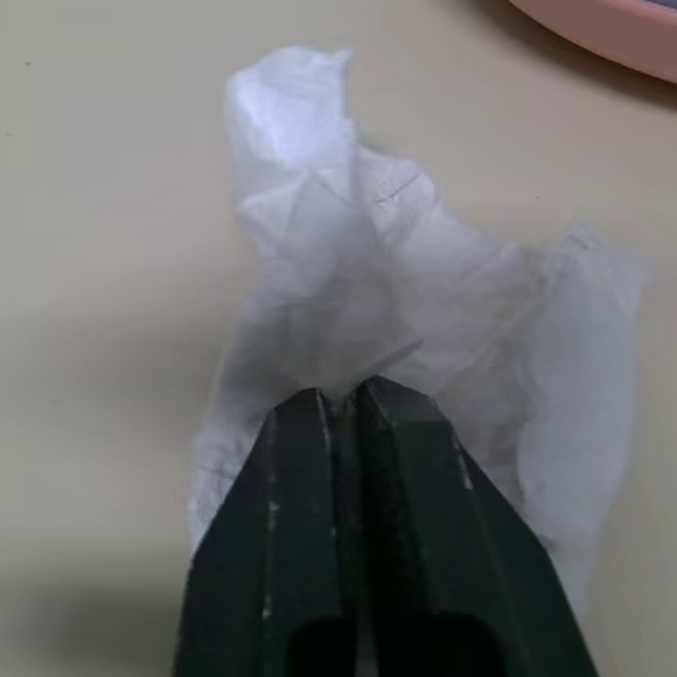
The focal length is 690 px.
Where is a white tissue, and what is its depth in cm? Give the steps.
Location: (377, 284)
Edge pixels: (240, 314), (634, 349)
Size in the image = sqrt((634 - 240)^2 + (349 - 314)^2) = 396 px
Real size ≈ 5.5 cm
Distance = focal length * real size / size in the image = 690 * 5.5 / 396 = 9.6 cm
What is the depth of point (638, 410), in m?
0.09
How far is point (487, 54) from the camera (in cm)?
16.0
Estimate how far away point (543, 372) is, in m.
0.09
